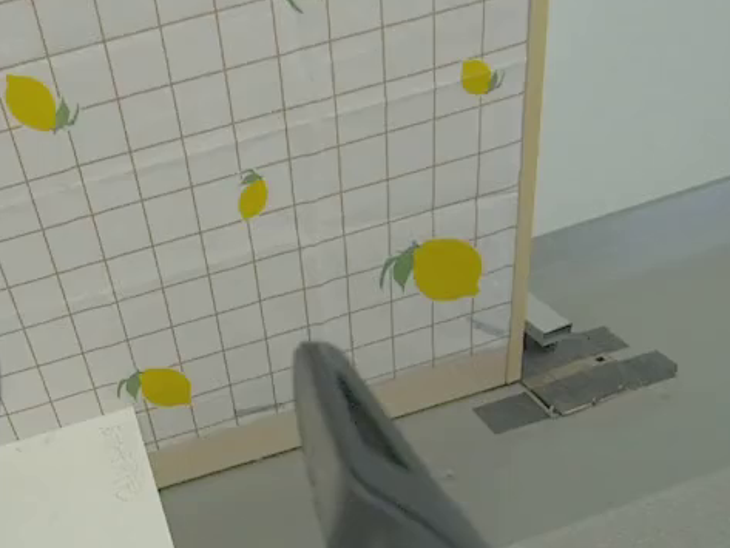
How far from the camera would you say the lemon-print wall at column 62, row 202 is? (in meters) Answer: Depth: 0.668 meters.
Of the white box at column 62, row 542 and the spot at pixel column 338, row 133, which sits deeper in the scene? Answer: The spot at pixel column 338, row 133 is more distant.
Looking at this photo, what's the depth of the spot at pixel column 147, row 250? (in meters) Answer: It's roughly 0.734 meters from the lens.
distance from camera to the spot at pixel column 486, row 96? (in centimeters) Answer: The spot at pixel column 486, row 96 sits about 82.3 centimeters away.
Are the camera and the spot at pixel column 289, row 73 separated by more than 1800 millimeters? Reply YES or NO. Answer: NO.
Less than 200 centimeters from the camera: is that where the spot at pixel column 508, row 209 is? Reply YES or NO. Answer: YES.
